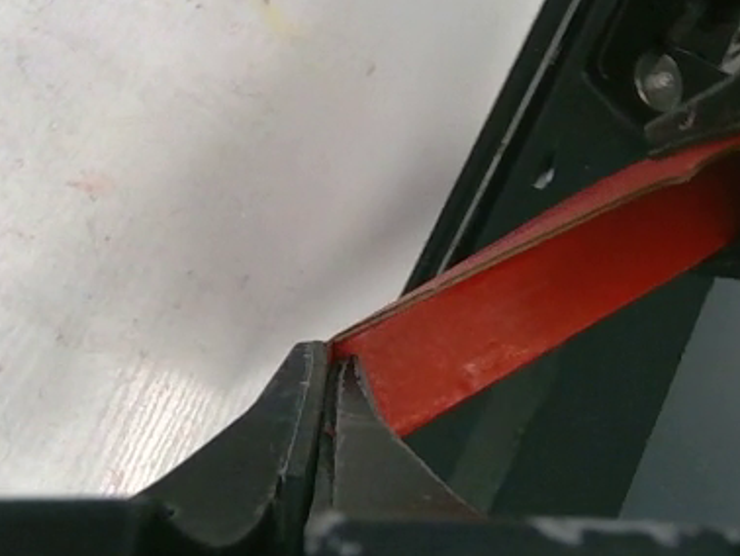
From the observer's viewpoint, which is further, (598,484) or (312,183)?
(598,484)

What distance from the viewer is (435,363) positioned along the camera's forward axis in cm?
14.9

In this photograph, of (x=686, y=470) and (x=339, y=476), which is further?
(x=686, y=470)

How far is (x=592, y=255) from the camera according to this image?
16.2 centimetres

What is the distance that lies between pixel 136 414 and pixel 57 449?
28 millimetres

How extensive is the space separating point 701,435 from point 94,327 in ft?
0.991

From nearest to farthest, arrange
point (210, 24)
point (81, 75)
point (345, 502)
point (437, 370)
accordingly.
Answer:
point (345, 502) < point (437, 370) < point (81, 75) < point (210, 24)

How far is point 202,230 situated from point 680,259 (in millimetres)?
168

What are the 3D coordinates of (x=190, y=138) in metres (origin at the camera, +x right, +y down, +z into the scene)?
(-0.065, -0.051, 0.277)

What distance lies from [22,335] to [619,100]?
0.281m

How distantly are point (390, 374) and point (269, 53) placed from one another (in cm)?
18.4

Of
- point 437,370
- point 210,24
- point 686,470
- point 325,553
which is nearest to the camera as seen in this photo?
point 325,553

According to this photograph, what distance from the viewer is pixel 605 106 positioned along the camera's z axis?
0.369 meters

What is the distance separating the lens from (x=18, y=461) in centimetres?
24.8

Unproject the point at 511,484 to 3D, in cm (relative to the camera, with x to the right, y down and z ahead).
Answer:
(6.2, 9.0, 33.7)

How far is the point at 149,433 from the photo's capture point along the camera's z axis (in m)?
0.268

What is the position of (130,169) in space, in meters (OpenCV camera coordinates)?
(-0.084, -0.038, 0.267)

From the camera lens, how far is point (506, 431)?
0.336m

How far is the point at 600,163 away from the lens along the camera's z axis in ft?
1.208

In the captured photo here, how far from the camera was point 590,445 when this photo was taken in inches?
14.07

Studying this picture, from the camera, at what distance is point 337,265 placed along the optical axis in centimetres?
30.2

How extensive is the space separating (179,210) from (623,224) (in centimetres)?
16.4

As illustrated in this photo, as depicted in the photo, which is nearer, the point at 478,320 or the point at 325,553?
the point at 325,553
